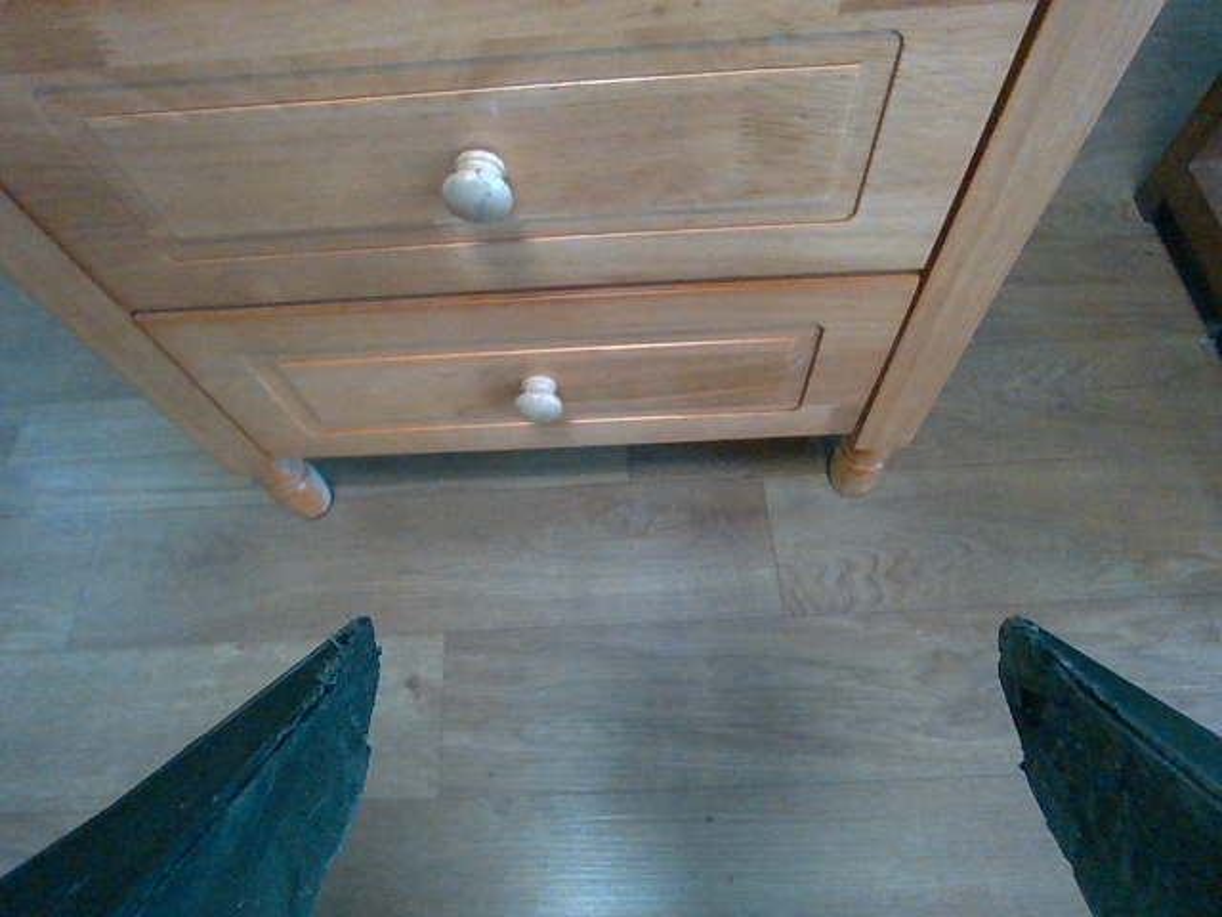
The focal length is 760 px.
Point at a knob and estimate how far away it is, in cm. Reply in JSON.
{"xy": [478, 191], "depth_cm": 27.0}
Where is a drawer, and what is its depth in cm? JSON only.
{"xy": [718, 362], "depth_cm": 39.9}
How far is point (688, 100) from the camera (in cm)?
26.0
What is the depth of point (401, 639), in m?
0.543
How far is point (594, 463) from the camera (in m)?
0.599
